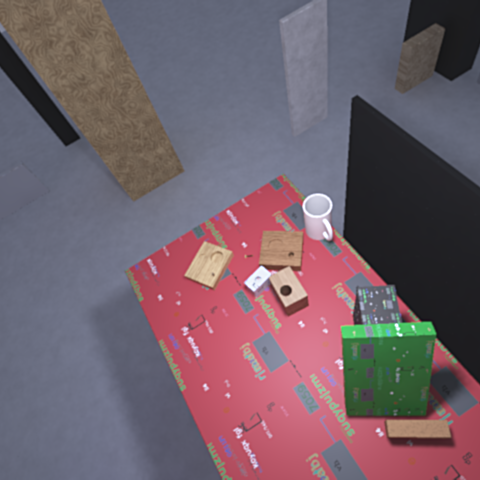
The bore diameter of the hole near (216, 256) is 1.4 in.
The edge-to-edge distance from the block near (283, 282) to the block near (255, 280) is 0.4 in.
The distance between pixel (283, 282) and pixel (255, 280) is 3.5 in.
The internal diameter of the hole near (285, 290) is 1.1 in.
